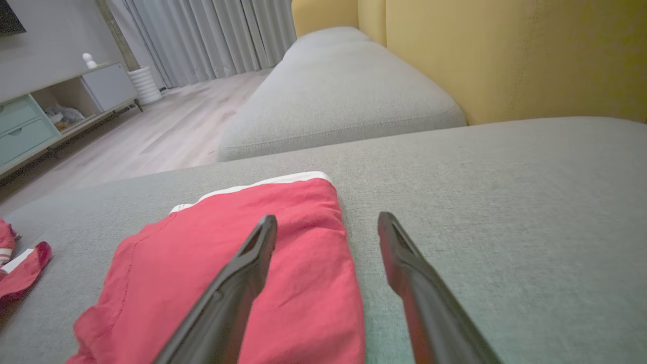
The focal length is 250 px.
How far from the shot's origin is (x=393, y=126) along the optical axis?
20.04 inches

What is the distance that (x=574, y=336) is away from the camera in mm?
126

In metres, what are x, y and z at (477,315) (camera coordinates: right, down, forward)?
(0.089, 0.066, 0.143)

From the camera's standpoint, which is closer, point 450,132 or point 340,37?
point 450,132

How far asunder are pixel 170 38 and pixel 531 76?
397.8 cm

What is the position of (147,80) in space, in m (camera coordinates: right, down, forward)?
(-1.944, -1.348, 2.697)

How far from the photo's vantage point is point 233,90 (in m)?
2.543

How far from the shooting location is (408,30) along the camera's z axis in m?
0.887

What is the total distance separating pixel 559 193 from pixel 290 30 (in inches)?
141.38

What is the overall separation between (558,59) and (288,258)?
51.8 centimetres

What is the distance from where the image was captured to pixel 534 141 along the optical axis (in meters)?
0.282

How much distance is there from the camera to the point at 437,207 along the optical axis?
0.702 ft

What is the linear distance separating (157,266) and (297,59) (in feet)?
3.722

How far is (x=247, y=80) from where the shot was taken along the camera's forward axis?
112.03 inches

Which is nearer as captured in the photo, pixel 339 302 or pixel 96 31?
pixel 339 302

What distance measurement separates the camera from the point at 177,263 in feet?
0.541

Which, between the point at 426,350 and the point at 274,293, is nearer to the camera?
the point at 426,350

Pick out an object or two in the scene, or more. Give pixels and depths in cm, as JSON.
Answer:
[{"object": "folded garment", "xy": [185, 260], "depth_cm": 16.6}]
